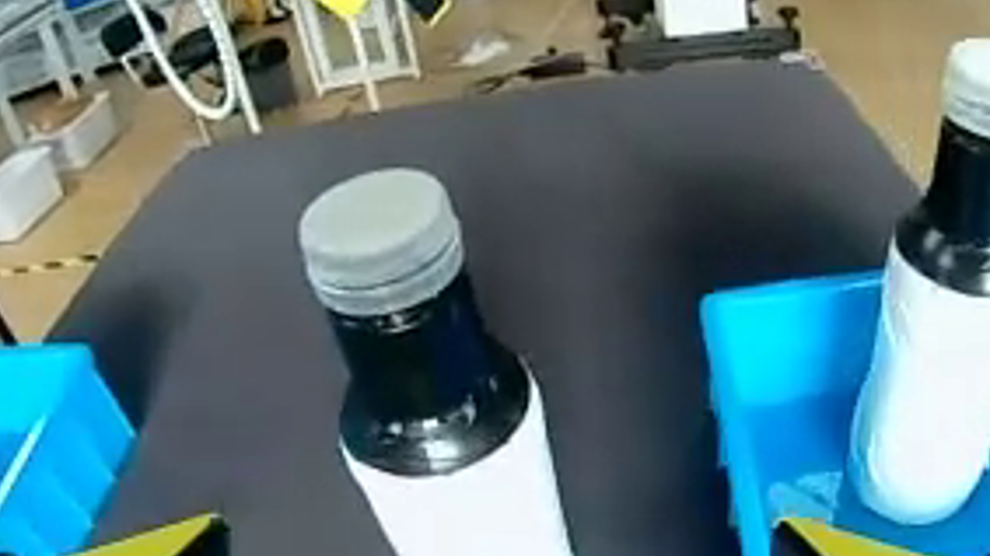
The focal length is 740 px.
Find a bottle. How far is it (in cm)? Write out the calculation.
Position in the image: (446, 442)
Endpoints: (346, 463), (529, 376)
Span in pixels = sqrt((529 - 346)**2 + (463 - 376)**2) = 203 px
Actual span ~ 6.0 cm
Depth = focal length * actual span / span in pixels = 740 * 6.0 / 203 = 21.9 cm
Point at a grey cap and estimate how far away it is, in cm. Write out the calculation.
Position in the image: (383, 250)
Endpoints: (307, 261), (456, 224)
Span in pixels = sqrt((456 - 307)**2 + (261 - 224)**2) = 154 px
Actual span ~ 3.8 cm
Depth = focal length * actual span / span in pixels = 740 * 3.8 / 154 = 18.3 cm
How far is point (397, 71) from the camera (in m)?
2.933
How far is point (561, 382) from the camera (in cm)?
39.8
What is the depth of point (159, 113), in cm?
308.6
